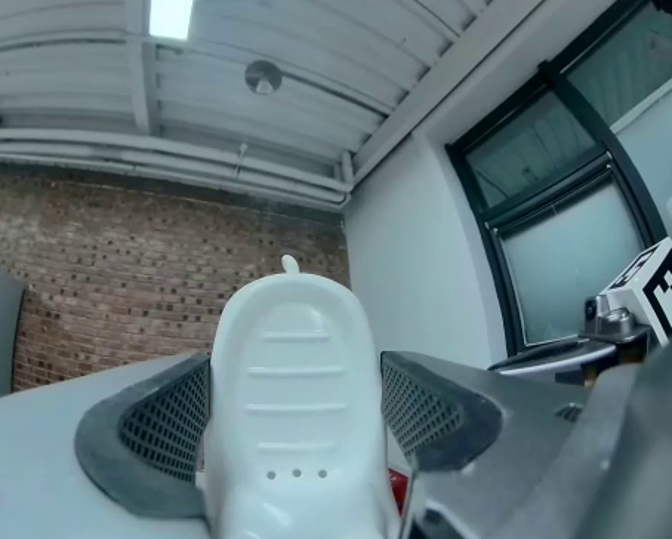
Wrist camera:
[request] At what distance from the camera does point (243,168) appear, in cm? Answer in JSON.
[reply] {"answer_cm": 143.2}
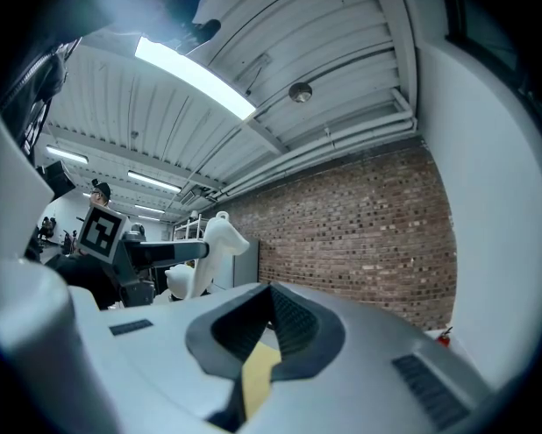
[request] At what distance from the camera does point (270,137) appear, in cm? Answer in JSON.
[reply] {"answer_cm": 164.7}
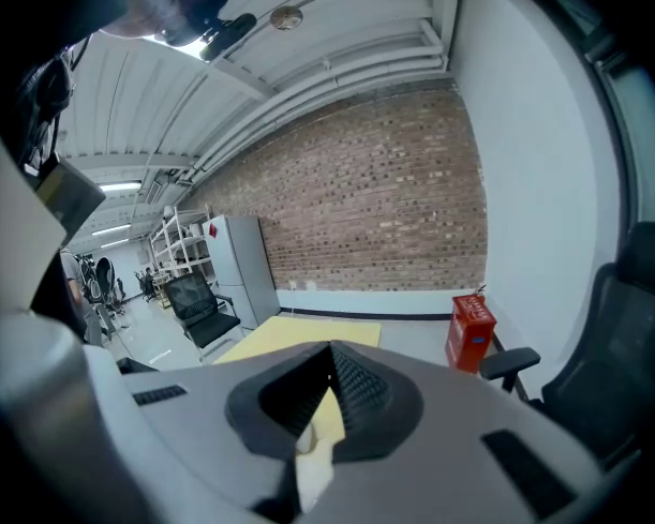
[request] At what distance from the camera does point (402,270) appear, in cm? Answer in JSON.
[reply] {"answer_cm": 153.0}
